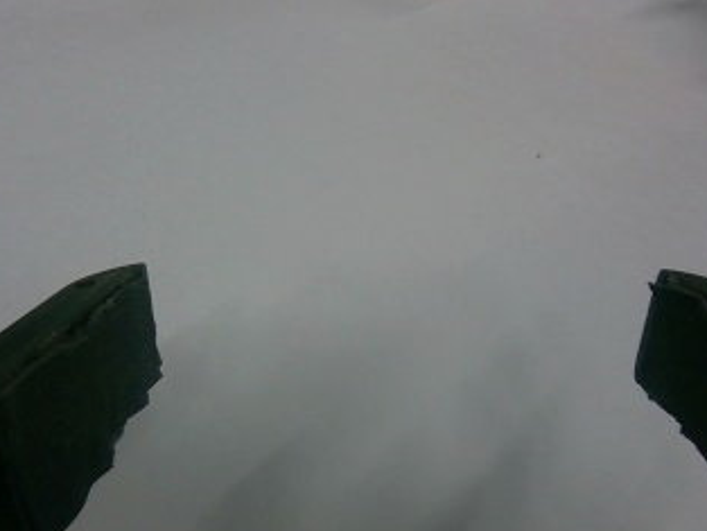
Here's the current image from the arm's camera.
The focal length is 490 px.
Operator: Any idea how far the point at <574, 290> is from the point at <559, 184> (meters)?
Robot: Somewhere around 0.058 meters.
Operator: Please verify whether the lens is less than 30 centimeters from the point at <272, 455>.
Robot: yes
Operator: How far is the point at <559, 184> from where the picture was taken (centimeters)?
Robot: Estimated at 20.9 centimeters.
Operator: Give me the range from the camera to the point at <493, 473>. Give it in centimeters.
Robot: Close to 12.7 centimeters.
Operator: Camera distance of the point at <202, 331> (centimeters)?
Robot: The depth is 14.4 centimeters.
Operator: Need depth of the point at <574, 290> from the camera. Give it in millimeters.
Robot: That's 171 millimeters.
